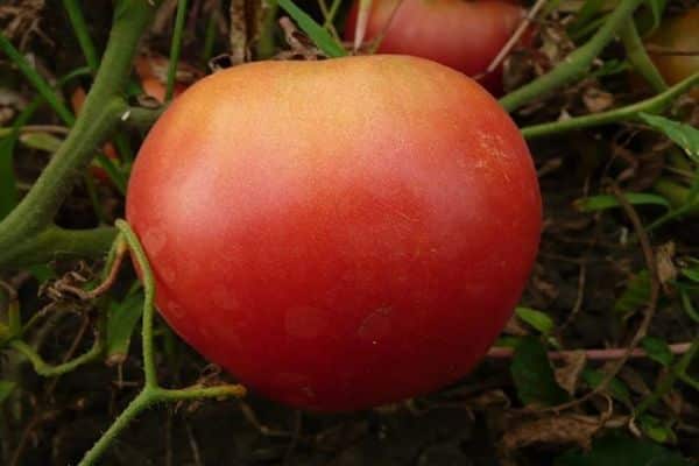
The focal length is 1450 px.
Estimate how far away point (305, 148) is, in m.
0.34
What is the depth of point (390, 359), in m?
0.35
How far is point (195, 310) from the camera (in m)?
0.35
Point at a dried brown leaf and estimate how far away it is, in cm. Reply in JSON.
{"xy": [552, 431], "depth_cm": 40.3}
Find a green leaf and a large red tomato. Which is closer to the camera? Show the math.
Green leaf: at (614, 202), depth ~ 45.0 cm
Large red tomato: at (337, 224), depth ~ 33.6 cm
Comparison: 33.6 < 45.0
Closer to the camera: large red tomato
